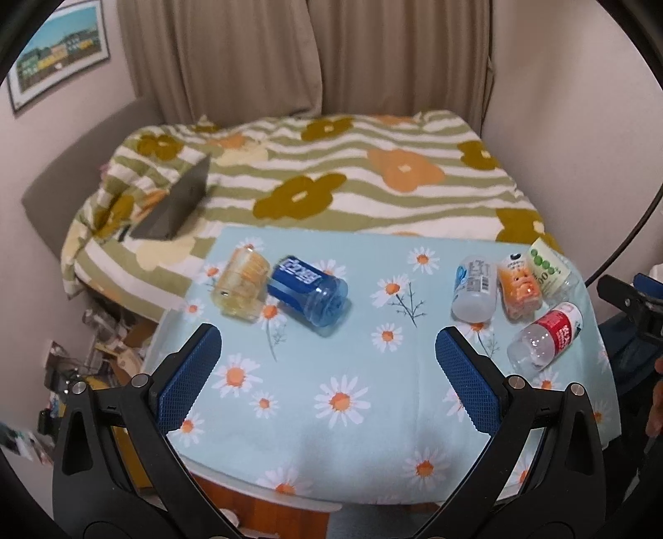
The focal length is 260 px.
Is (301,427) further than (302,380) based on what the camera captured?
No

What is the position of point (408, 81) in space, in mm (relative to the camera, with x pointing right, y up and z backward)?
(461, 1006, -1193)

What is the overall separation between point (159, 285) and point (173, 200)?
0.269m

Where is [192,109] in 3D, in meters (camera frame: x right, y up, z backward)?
(-0.925, 0.976, -1.341)

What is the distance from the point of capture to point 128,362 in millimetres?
691

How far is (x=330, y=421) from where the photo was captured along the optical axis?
241mm

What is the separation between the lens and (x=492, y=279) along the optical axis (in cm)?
28.1

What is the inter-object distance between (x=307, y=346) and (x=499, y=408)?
0.888ft

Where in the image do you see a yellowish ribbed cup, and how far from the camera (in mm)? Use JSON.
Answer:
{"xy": [240, 282], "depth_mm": 311}

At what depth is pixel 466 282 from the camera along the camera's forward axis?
0.288 meters

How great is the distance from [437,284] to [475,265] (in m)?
0.069

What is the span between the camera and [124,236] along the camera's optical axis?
75.2 cm

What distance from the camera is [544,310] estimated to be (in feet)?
0.964

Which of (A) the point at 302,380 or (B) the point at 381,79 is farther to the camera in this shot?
(B) the point at 381,79

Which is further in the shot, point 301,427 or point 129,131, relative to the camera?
point 129,131

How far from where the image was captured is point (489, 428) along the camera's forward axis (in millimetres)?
58

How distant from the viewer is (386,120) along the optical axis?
1215 mm

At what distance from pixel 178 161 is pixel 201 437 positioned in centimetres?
110.1

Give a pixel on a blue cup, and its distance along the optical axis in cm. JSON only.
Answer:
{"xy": [309, 290], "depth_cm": 28.9}
